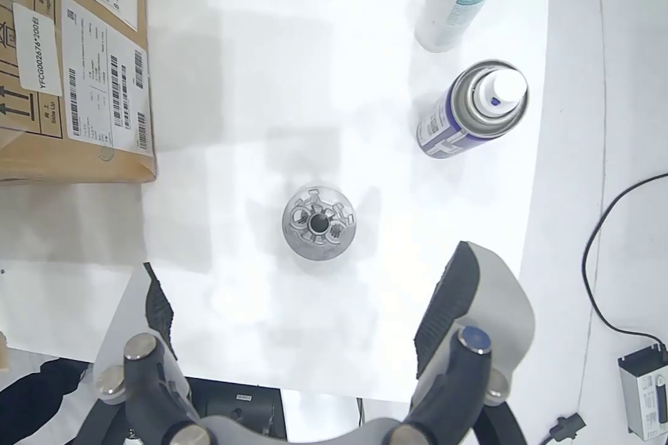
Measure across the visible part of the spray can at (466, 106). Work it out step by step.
True size ≈ 4.2 cm
Edge pixels: (447, 90), (501, 137)
Apparent size = √((501 - 447)² + (137 - 90)²) = 72 px
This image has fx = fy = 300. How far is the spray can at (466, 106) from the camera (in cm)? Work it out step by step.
Distance = focal length · true size / apparent size = 300 · 4.2 / 72 = 17.5 cm
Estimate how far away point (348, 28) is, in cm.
25.5
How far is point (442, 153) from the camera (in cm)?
23.6
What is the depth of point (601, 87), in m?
0.685
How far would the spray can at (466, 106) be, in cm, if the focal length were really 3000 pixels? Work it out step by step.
Distance = focal length · true size / apparent size = 3000 · 4.2 / 72 = 175.0 cm
